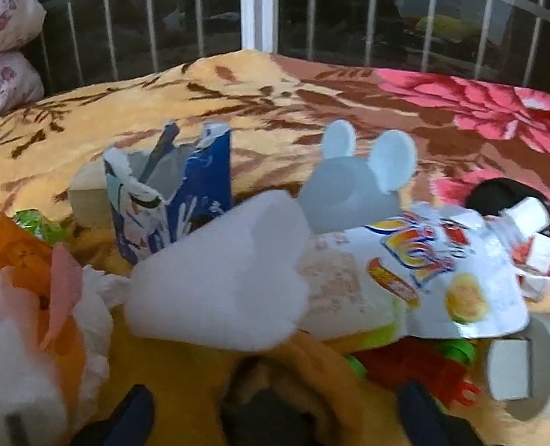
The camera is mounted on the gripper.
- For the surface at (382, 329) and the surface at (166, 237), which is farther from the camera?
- the surface at (166, 237)
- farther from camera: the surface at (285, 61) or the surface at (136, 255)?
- the surface at (285, 61)
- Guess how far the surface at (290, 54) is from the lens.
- 64.6 centimeters
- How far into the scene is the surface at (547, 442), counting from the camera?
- 9.6 centimeters
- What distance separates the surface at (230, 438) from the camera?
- 8.4 centimeters
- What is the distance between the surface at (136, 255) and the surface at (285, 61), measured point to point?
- 44.0 centimeters
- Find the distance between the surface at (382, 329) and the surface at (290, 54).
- 64.4 centimeters
